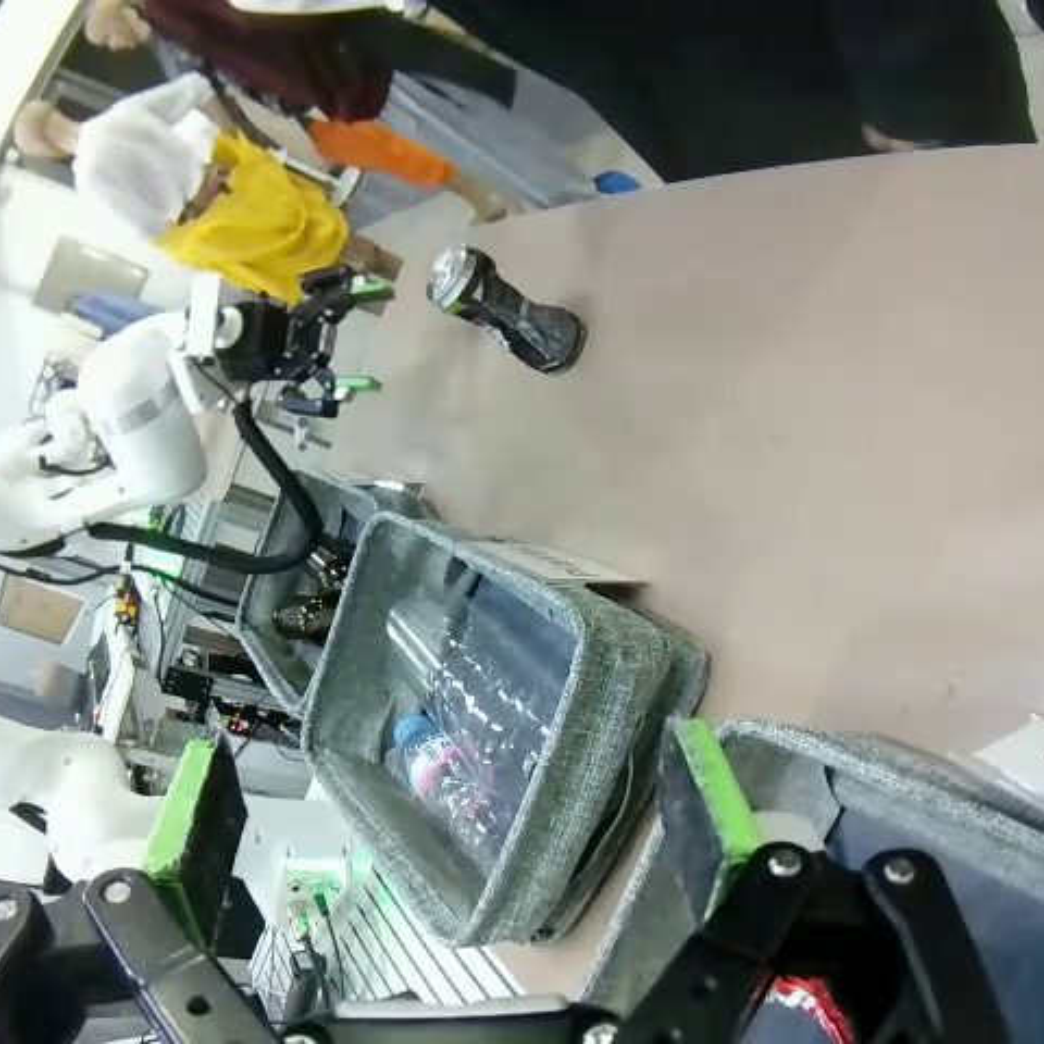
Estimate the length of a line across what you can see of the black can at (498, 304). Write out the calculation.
Real size: about 13.9 cm
Opposite edges: (436, 264), (577, 355)
Apparent size = sqrt((577 - 436)^2 + (355 - 264)^2) = 168 px
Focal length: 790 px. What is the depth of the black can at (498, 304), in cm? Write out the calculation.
Depth = focal length * real size / apparent size = 790 * 13.9 / 168 = 65.4 cm
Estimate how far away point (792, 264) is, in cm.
46.2
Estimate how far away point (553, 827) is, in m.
0.41
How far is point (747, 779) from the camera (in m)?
0.34
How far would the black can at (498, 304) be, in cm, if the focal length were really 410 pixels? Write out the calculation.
Depth = focal length * real size / apparent size = 410 * 13.9 / 168 = 33.9 cm
